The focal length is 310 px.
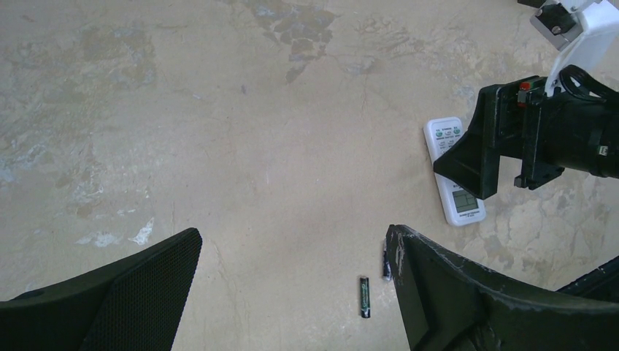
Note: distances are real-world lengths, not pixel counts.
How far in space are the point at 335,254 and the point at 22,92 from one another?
1.225 ft

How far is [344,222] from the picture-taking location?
363 millimetres

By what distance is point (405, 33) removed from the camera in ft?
1.39

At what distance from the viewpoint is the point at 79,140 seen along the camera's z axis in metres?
0.33

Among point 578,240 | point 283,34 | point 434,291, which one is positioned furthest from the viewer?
point 578,240

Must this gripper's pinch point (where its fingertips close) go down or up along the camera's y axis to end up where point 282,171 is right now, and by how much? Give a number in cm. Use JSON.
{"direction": "up", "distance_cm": 3.2}

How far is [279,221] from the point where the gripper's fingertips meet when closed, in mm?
205

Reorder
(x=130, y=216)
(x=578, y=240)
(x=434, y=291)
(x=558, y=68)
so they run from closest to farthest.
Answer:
1. (x=434, y=291)
2. (x=558, y=68)
3. (x=130, y=216)
4. (x=578, y=240)

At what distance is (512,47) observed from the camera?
452 mm

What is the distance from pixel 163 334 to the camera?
4.37 inches

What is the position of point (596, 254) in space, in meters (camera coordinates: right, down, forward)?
(0.381, 0.102, 0.420)

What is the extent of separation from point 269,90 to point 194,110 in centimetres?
8.9

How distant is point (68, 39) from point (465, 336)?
449 mm

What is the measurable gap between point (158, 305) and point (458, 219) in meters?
0.34

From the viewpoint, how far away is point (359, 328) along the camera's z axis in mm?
345

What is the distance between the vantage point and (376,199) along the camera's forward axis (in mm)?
375

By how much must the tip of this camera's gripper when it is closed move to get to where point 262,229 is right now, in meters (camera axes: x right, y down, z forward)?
(-0.049, 0.032, 0.196)

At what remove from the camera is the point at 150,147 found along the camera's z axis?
338 mm

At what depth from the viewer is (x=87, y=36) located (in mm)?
345

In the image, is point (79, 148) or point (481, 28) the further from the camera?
point (481, 28)

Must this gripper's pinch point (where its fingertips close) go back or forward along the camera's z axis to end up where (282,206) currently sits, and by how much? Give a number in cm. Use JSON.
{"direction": "forward", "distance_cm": 20.5}

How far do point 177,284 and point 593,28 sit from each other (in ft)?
1.02

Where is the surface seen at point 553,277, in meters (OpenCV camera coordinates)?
(0.310, 0.128, 0.402)

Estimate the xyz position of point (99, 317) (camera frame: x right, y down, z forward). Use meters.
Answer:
(-0.054, 0.035, 0.078)

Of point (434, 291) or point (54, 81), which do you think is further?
point (54, 81)

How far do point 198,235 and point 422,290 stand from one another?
100 mm

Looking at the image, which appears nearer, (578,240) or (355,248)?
(355,248)
